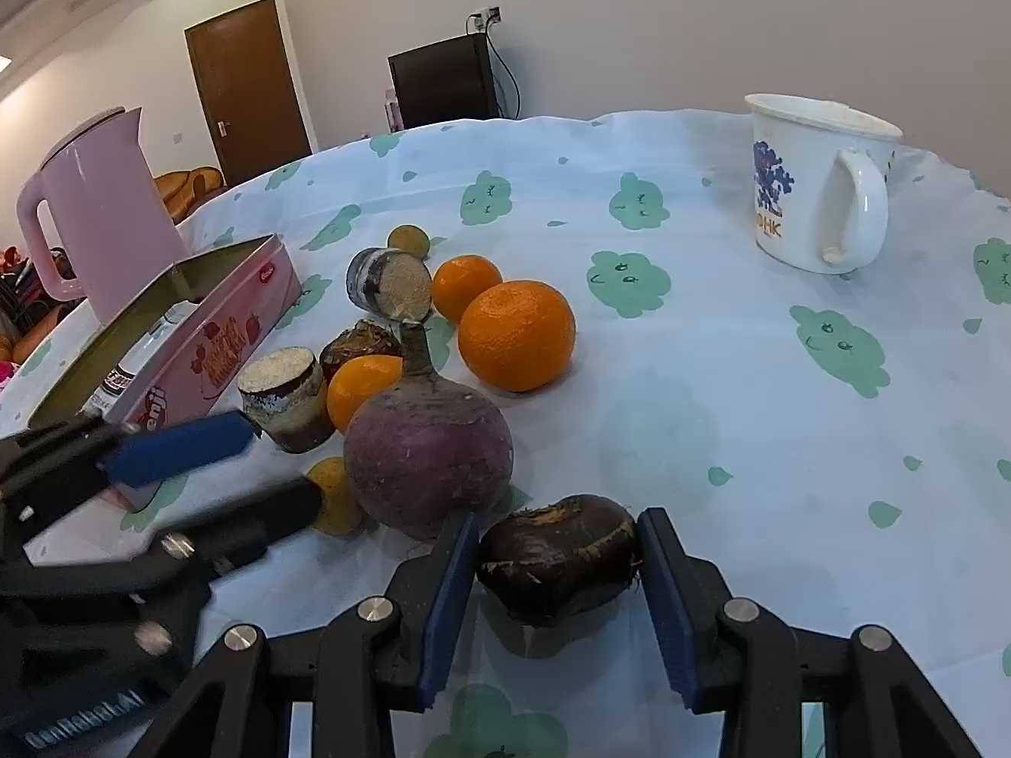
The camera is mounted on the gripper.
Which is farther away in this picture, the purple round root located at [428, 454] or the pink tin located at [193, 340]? the pink tin
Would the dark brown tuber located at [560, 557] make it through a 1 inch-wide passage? No
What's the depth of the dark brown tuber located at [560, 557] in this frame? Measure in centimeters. About 10.0 centimeters from the camera.
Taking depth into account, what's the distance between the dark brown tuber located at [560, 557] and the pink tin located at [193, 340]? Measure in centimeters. Roughly 23.0 centimeters in a straight line.
